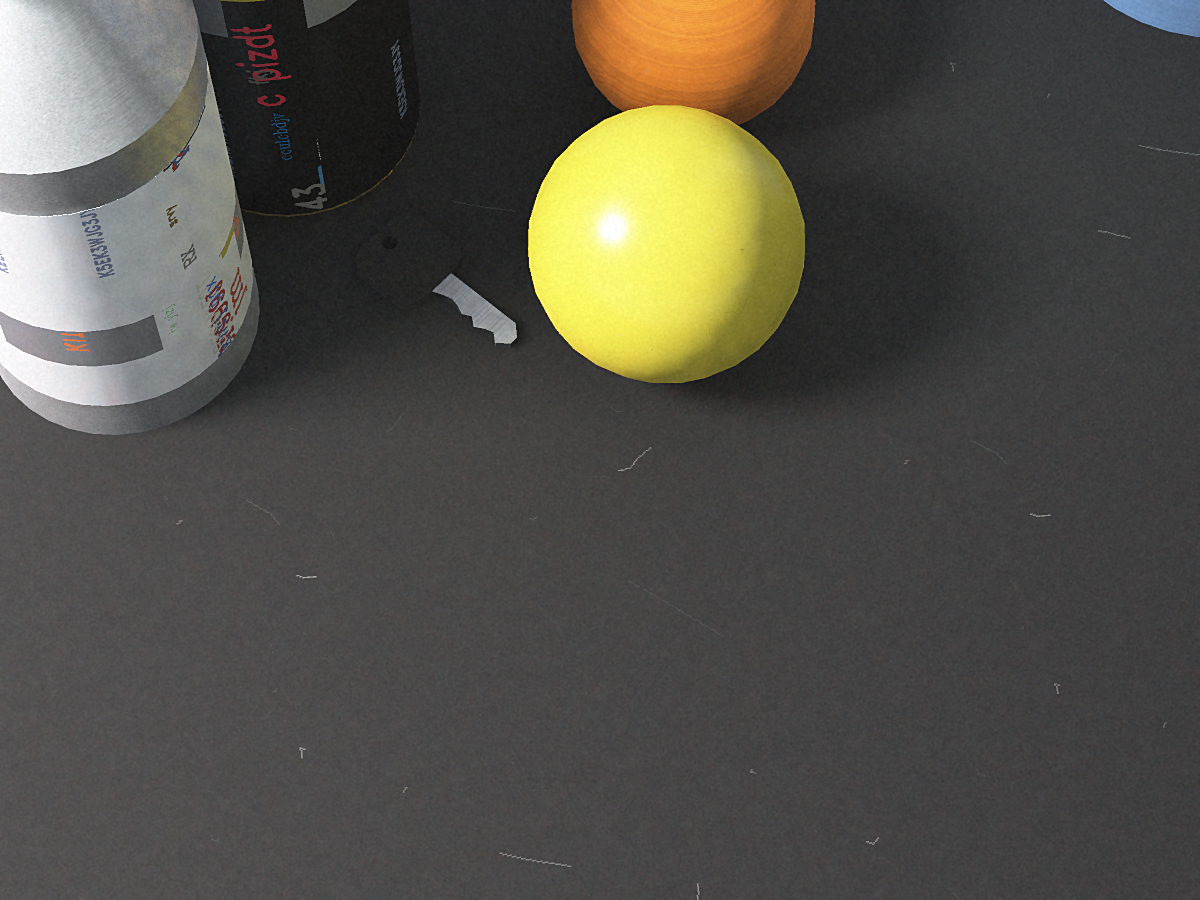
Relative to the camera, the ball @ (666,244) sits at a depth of 70.8 cm.
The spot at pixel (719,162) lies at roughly 71.5 cm from the camera.
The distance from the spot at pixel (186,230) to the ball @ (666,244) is 10.9 cm.
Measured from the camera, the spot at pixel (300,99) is 73.7 cm away.
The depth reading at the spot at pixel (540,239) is 72.7 cm.
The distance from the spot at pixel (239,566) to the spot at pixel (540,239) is 10.7 cm.
